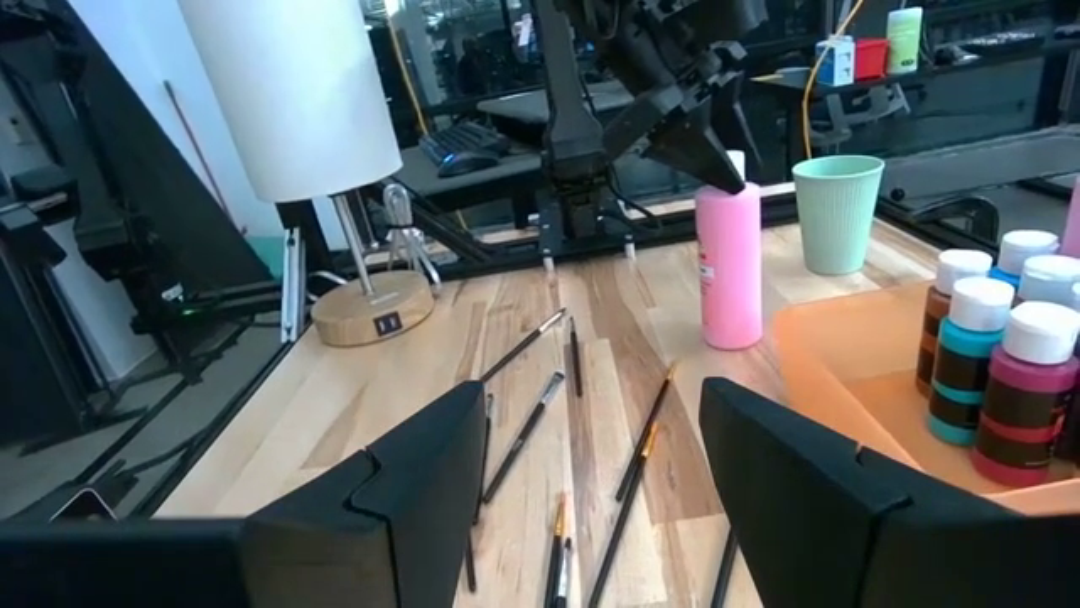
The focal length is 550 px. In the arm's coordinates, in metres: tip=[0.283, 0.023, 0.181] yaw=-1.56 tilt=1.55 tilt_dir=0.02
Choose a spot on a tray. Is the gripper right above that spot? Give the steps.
Tray: pixel (846, 338)
Going straight down, the gripper lands: below the picture
Gap right in the picture ≈ 0.173 m
Gap up in the picture ≈ 0.256 m
Picture right, in the arm's axes = (cos(yaw), sin(yaw)) = (cos(-1.56), sin(-1.56)) = (0.011, -1.000)
Picture up, in the arm's axes = (-sin(yaw), cos(yaw)) = (1.000, 0.011)
Move = gap right × picture right + gap up × picture up = 0.173 × (0.011, -1.000) + 0.256 × (1.000, 0.011) = (0.258, -0.170) m
Target = tip + move = (0.283, 0.023) + (0.258, -0.170) = (0.541, -0.147) m
Distance to move = √(0.258² + (-0.170)²) = 0.309 m
Lined up (within 0.02 m)? 0.309 ≥ 0.02, so no
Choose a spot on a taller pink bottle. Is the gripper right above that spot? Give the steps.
Taller pink bottle: pixel (726, 211)
Going straight down, the gripper lands: below the picture
Gap right in the picture ≈ 0.111 m
Gap up in the picture ≈ 0.313 m
Picture right, in the arm's axes = (cos(yaw), sin(yaw)) = (cos(-1.56), sin(-1.56)) = (0.011, -1.000)
Picture up, in the arm's axes = (-sin(yaw), cos(yaw)) = (1.000, 0.011)
Move = gap right × picture right + gap up × picture up = 0.111 × (0.011, -1.000) + 0.313 × (1.000, 0.011) = (0.314, -0.108) m
Target = tip + move = (0.283, 0.023) + (0.314, -0.108) = (0.597, -0.085) m
Distance to move = √(0.314² + (-0.108)²) = 0.332 m
Lined up (within 0.02 m)? 0.332 ≥ 0.02, so no
